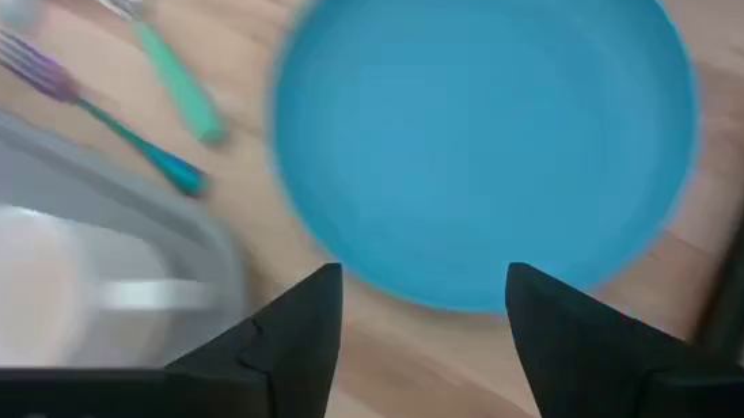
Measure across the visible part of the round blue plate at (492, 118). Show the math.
Real size ≈ 26.4 cm
Edge pixels: (270, 135), (697, 135)
Size in pixels = 697 - 270 = 427 px
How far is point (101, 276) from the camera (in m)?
0.214
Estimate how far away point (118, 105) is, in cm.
33.2
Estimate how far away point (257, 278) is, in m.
0.294
